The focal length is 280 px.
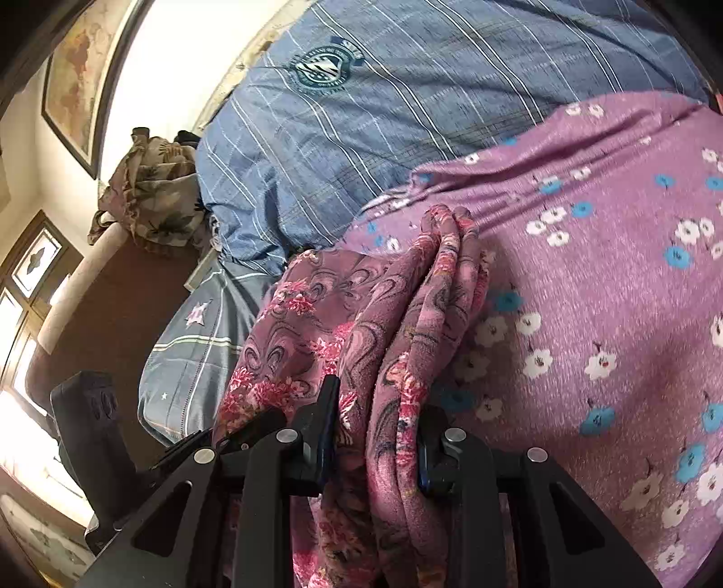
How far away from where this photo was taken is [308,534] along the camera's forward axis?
0.356 ft

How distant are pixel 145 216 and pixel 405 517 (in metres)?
0.87

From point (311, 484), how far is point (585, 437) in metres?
0.13

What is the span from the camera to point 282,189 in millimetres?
510

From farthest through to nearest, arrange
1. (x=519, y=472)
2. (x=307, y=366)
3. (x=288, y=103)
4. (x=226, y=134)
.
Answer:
1. (x=226, y=134)
2. (x=288, y=103)
3. (x=307, y=366)
4. (x=519, y=472)

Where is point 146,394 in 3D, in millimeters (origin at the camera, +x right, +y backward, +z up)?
(-470, -436, -181)

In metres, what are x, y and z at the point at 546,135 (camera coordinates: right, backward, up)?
(0.197, -0.210, 0.189)

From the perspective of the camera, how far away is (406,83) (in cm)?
30.5

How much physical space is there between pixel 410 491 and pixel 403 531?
0.061 feet

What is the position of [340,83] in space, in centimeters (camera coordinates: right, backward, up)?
(-4.1, -33.8, 36.4)

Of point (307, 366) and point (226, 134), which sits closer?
point (307, 366)

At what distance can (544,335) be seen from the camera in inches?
5.88

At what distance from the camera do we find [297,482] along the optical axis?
0.07m

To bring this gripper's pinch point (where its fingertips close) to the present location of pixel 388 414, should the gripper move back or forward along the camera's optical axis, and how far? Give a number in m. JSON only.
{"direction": "back", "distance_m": 0.037}

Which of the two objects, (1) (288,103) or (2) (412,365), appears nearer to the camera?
(2) (412,365)

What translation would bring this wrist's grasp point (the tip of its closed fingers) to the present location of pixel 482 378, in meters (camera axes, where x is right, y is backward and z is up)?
(0.074, -0.035, -0.007)

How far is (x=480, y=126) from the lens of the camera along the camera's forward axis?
30.4 centimetres

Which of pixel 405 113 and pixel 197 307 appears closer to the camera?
pixel 405 113

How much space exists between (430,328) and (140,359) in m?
0.77

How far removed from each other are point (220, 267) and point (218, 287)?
0.256 ft

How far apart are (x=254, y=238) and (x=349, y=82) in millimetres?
400

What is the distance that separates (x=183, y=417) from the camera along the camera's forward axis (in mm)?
395

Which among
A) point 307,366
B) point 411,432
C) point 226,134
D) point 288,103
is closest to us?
point 411,432

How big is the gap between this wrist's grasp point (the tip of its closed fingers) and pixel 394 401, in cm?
3.6

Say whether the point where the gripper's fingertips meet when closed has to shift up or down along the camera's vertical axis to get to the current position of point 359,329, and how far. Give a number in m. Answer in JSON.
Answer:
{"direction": "up", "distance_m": 0.028}

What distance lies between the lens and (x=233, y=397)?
0.606ft

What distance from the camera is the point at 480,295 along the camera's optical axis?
152mm
